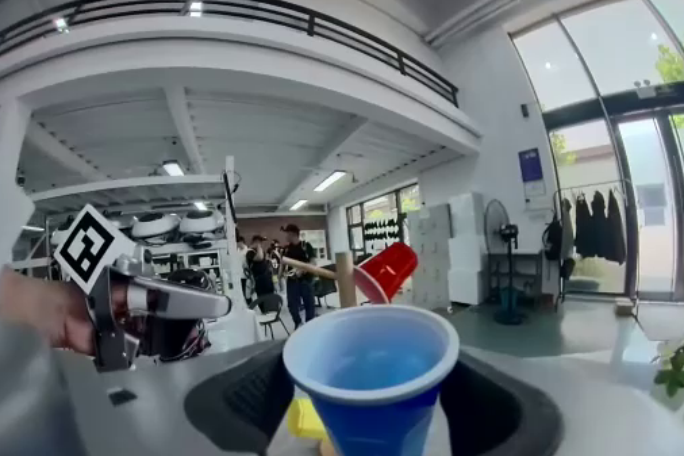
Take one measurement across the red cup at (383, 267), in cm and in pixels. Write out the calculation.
Actual span ~ 5.0 cm
Edges: (373, 257), (400, 285)
Apparent span = sqrt((400 - 373)**2 + (285 - 257)**2) = 39 px
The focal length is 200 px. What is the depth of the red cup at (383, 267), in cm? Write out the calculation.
Distance = focal length * actual span / apparent span = 200 * 5.0 / 39 = 25.6 cm
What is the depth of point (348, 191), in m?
5.137
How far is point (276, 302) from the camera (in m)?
2.862
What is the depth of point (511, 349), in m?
1.527
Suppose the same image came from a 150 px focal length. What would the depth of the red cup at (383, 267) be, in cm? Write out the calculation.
Distance = focal length * actual span / apparent span = 150 * 5.0 / 39 = 19.2 cm
